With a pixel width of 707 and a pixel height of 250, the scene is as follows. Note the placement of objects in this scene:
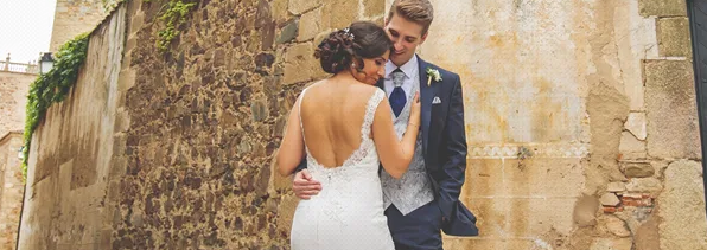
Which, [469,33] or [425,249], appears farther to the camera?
[469,33]

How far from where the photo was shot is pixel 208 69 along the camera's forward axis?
7.02m

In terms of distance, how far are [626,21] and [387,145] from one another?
3.40 m

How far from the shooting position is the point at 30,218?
1202cm

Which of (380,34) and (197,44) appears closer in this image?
(380,34)

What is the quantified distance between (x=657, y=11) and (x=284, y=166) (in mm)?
3660

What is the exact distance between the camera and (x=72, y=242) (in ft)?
29.7

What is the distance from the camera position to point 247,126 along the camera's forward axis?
6.20 metres

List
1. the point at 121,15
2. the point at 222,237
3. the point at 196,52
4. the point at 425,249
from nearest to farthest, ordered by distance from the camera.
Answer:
the point at 425,249, the point at 222,237, the point at 196,52, the point at 121,15

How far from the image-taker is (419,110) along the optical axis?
6.70 ft

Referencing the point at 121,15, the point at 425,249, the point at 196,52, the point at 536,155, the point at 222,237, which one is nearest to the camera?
the point at 425,249

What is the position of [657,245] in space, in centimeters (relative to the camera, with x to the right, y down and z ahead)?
(209, 83, 425)

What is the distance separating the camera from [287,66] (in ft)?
19.2

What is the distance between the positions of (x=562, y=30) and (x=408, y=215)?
3.17 metres

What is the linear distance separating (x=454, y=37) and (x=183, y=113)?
359 cm

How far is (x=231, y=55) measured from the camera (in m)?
6.68

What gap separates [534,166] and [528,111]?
40cm

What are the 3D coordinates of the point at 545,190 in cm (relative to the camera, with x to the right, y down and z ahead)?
(135, 46, 443)

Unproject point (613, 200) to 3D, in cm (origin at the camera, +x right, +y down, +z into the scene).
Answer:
(182, 53, 436)

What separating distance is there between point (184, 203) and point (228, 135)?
0.95 m

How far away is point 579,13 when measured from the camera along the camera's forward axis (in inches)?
184

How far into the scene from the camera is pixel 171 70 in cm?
769

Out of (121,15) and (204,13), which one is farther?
(121,15)
